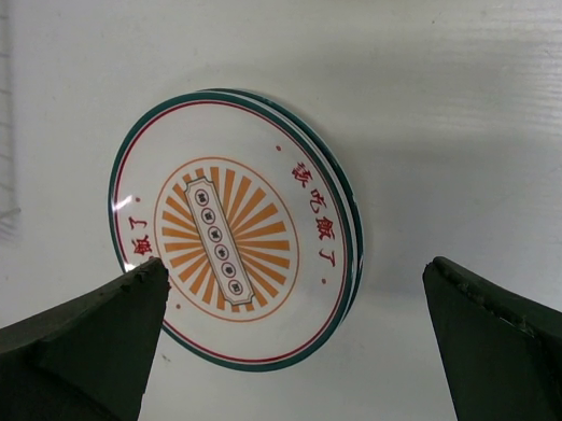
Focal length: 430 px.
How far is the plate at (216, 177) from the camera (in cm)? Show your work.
Real size ≈ 17.4 cm
Edge pixels: (153, 109), (315, 350)
Apparent size = √((315 − 153)² + (350 − 109)²) = 290 px
Depth = focal length × real size ÷ apparent size = 430 × 17.4 ÷ 290 = 25.8 cm
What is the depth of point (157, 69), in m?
0.282
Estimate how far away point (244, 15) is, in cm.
24.6
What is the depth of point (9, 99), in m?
0.354
